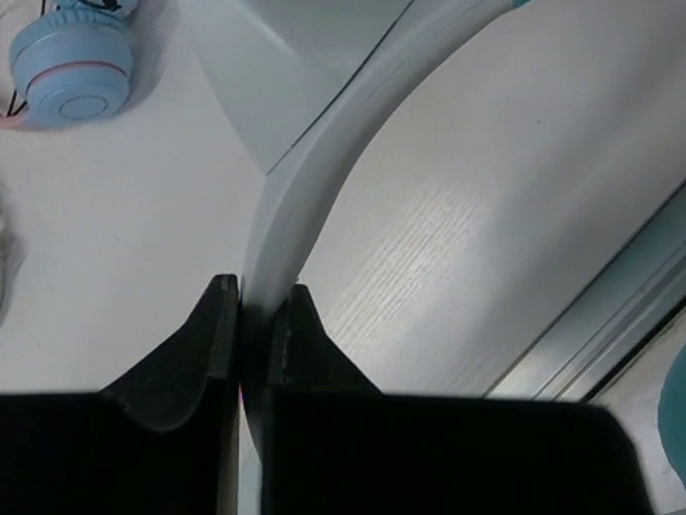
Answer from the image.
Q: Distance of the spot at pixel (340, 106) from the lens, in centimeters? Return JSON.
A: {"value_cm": 10.8}
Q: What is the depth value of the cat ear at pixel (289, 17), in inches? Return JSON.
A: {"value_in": 4.2}
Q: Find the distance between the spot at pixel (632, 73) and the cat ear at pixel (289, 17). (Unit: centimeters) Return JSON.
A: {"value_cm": 28.8}
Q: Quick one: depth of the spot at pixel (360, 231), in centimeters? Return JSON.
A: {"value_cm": 38.9}
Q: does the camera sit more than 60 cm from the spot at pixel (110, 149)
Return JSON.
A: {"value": false}
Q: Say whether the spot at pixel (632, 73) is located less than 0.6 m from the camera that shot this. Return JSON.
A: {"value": true}
